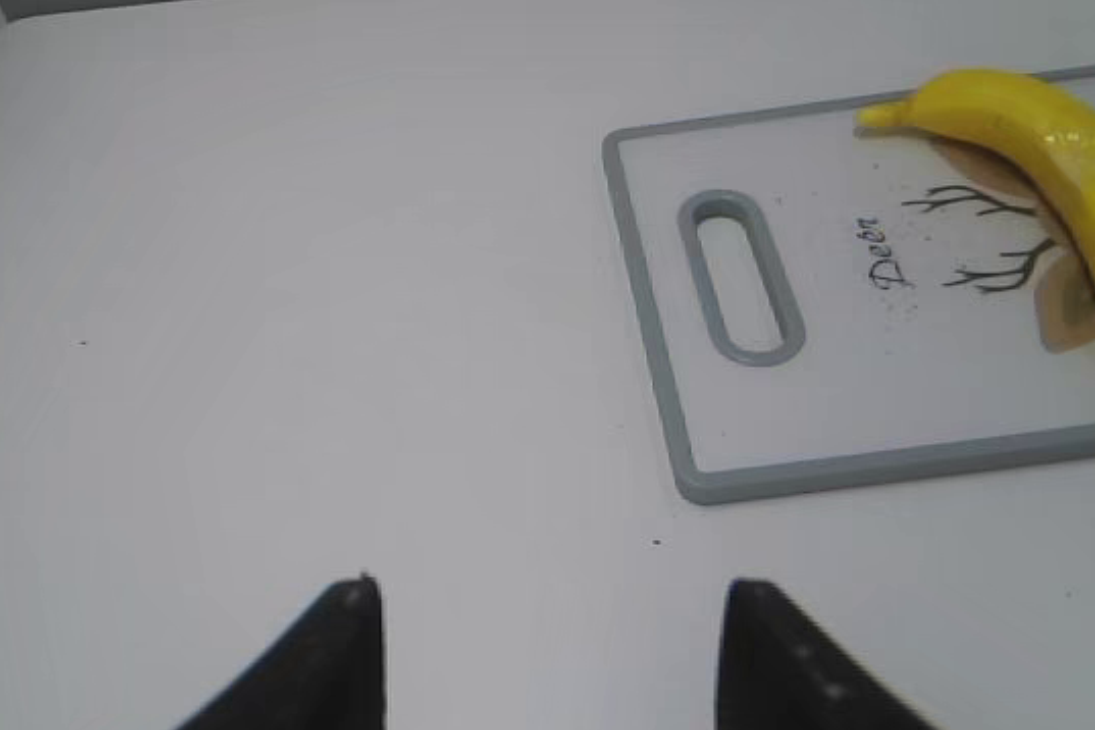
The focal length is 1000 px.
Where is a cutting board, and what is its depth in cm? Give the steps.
Position in the image: (867, 308)
Edge pixels: (641, 320), (1082, 262)
Size in the image = √((1082 - 641)² + (320 - 262)²) = 445 px
Physical size ≈ 19.2 cm
Depth = focal length · physical size / size in the image = 1000 · 19.2 / 445 = 43.1 cm
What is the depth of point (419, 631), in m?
0.365
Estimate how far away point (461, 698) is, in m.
0.349
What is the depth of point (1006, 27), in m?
0.558
